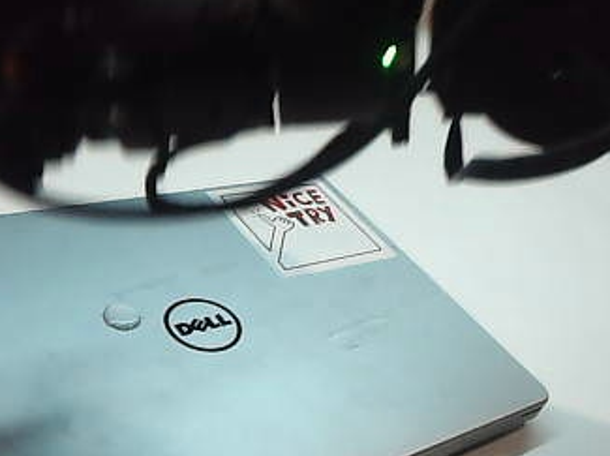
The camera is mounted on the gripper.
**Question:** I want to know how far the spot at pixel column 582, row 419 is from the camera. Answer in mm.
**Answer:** Looks like 490 mm.

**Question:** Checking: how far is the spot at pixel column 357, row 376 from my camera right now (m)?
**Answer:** That's 0.437 m.

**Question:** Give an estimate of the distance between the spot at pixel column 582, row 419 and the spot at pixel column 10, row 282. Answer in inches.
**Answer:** roughly 12.9 in

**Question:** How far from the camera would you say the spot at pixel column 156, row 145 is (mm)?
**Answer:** Around 298 mm.

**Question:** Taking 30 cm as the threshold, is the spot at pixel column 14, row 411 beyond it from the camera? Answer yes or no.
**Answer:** Yes

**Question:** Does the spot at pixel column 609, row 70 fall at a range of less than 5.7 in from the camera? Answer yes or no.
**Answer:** No

